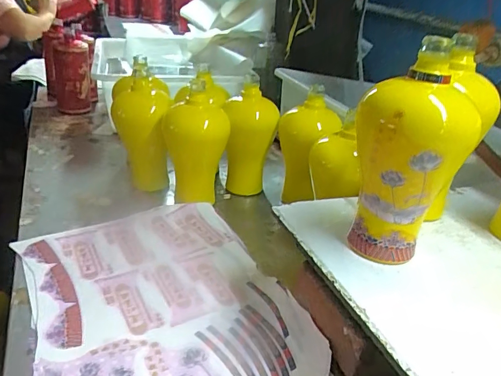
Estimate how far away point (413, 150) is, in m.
0.369
